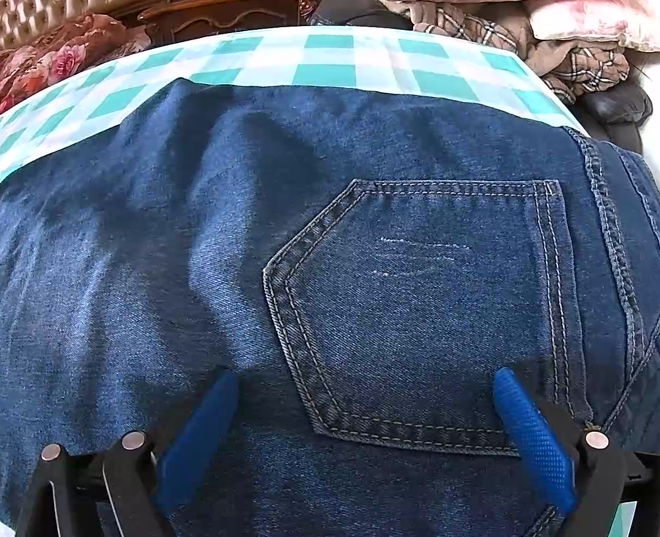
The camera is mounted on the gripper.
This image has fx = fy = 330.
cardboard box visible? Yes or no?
no

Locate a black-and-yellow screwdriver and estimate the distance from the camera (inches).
no black-and-yellow screwdriver in this image

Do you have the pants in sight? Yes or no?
yes

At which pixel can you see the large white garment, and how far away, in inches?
not found

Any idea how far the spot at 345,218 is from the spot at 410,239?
~1.2 in

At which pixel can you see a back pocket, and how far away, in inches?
420,313, 4.7 in

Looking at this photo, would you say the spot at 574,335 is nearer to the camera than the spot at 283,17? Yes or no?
yes

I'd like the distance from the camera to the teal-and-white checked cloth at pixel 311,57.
~11.6 in

